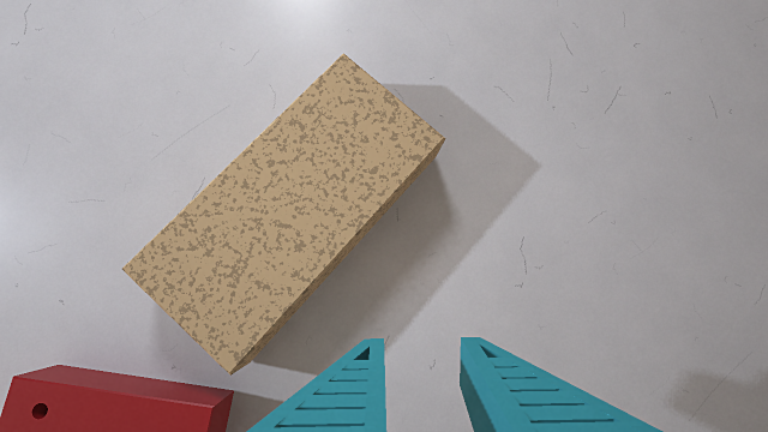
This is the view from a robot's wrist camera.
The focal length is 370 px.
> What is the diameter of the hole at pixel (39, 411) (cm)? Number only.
0.5
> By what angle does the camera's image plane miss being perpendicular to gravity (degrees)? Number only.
11
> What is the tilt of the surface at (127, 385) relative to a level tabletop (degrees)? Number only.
90
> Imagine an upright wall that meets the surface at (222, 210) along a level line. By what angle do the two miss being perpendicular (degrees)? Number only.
0
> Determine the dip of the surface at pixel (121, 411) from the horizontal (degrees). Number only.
0
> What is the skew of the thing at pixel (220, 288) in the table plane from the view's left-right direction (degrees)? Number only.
49
